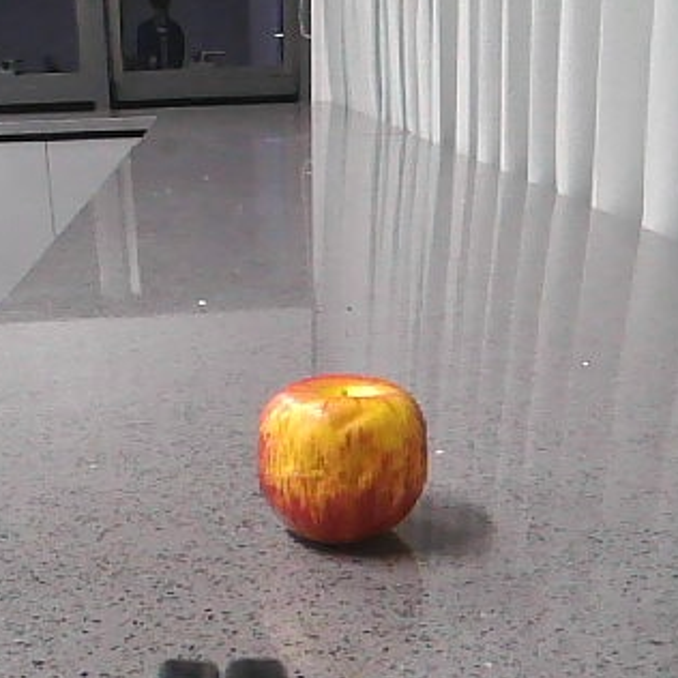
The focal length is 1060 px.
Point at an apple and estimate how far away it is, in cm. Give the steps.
Pixel: (344, 455)
Edge pixels: (258, 460), (428, 460)
Apparent span = 428 - 258 = 170 px
Actual span ≈ 7.0 cm
Depth = focal length × actual span / apparent span = 1060 × 7.0 / 170 = 43.6 cm
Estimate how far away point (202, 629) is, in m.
0.39
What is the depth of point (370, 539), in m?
0.45
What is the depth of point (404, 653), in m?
0.36
